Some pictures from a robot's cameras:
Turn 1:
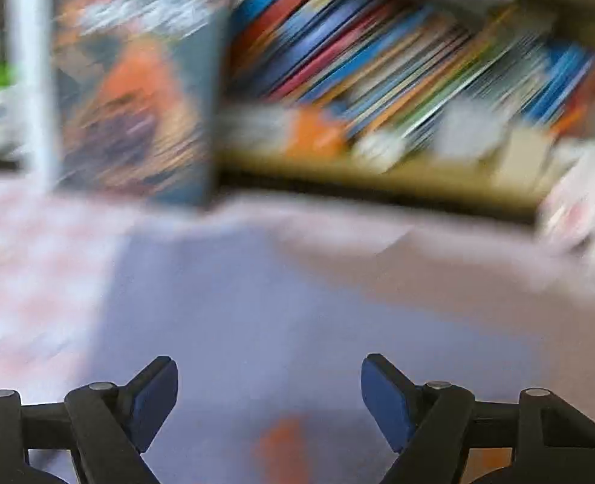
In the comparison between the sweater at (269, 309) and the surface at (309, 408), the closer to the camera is the surface at (309, 408).
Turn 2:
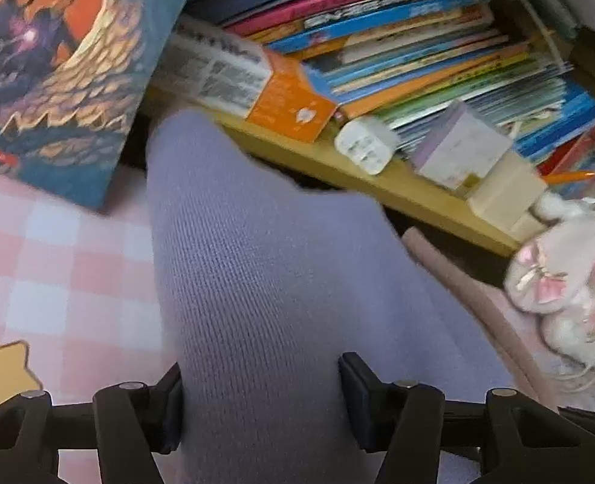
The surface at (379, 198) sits 36 cm from the camera.
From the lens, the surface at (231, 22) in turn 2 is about 30 cm away.
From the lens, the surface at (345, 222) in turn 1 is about 44 cm away.
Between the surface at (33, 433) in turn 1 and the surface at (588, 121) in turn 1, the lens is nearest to the surface at (33, 433) in turn 1.
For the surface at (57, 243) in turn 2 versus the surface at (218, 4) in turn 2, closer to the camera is the surface at (57, 243) in turn 2.
